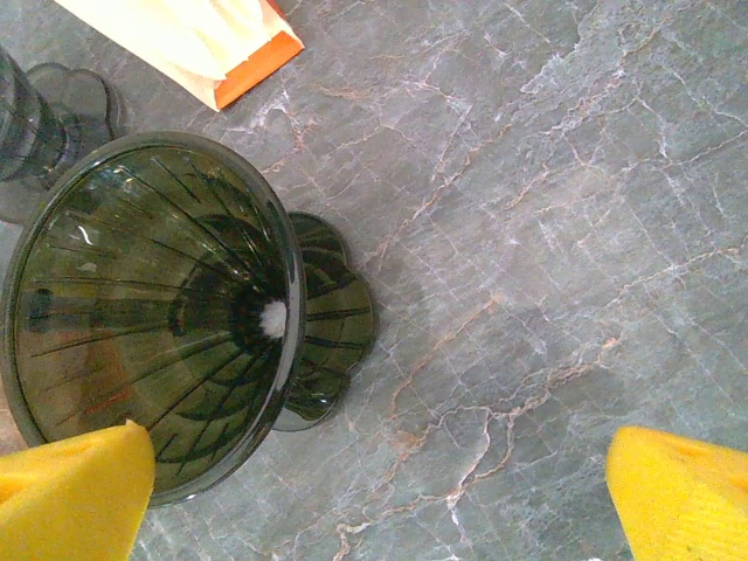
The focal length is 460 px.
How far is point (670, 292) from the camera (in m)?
0.16
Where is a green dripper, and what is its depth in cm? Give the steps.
Pixel: (153, 317)
Endpoints: (27, 229), (321, 422)
Size in the image = √((321 - 27)² + (422 - 229)²) = 352 px
Actual size ≈ 12.5 cm
Depth = focal length · actual size / size in the image = 460 · 12.5 / 352 = 16.3 cm
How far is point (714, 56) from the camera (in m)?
0.17
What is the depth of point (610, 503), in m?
0.16
